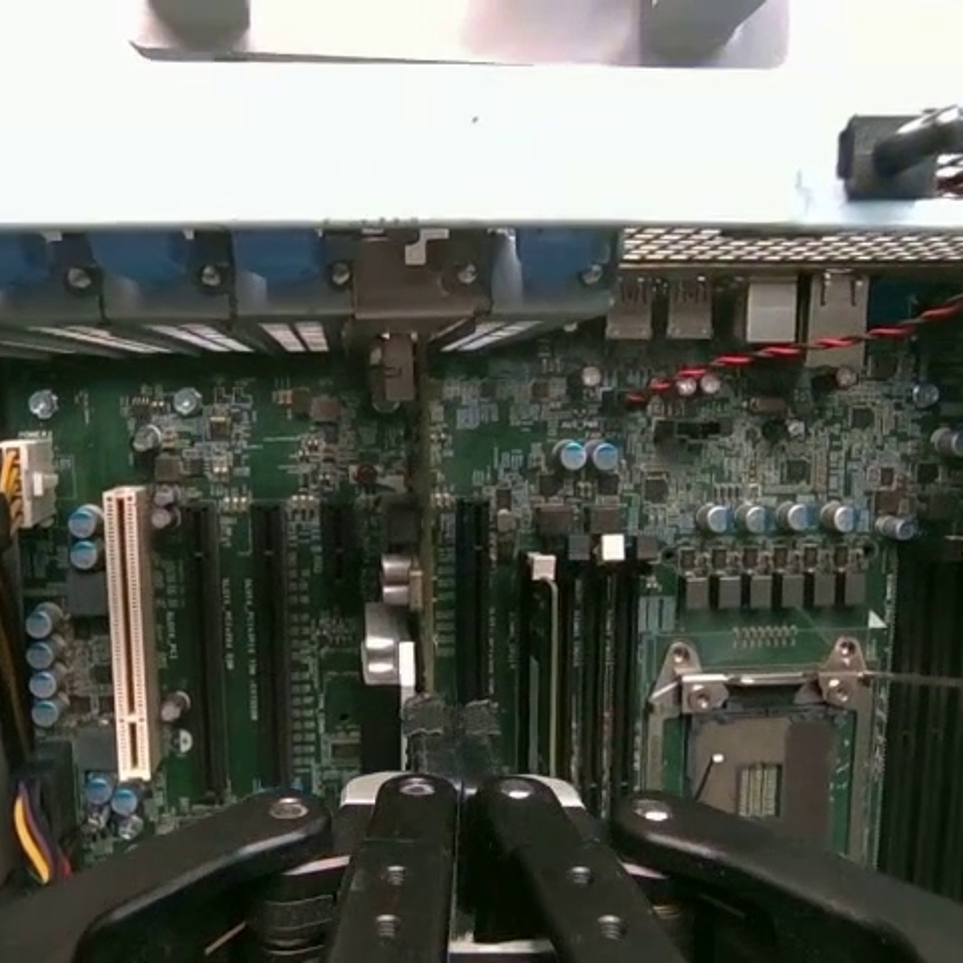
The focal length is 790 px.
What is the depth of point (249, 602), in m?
0.239
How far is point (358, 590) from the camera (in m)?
0.241
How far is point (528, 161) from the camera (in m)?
0.086
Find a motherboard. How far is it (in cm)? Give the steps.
Position in the image: (620, 572)
Edge pixels: (21, 575), (895, 575)
Span in pixels = 895 - 21 = 874 px
True span ~ 27.3 cm
Depth = focal length * true span / span in pixels = 790 * 27.3 / 874 = 24.7 cm
